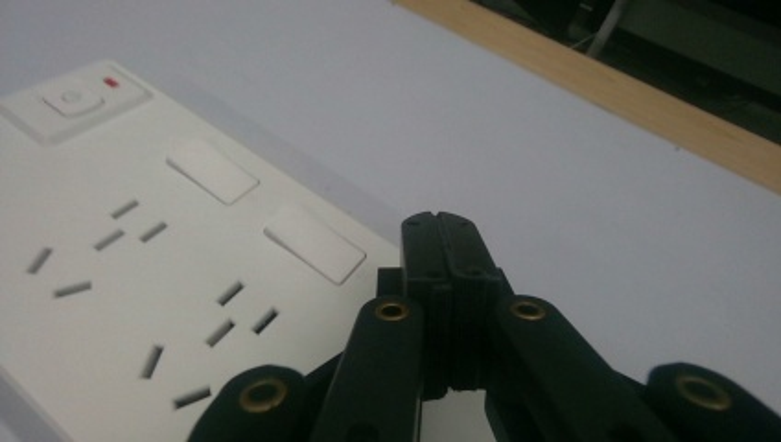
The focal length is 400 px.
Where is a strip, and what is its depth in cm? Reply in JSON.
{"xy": [139, 277], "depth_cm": 10.6}
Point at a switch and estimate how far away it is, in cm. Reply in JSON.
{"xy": [72, 96], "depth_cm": 13.8}
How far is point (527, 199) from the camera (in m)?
0.180
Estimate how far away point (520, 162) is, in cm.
19.5
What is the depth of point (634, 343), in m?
0.144
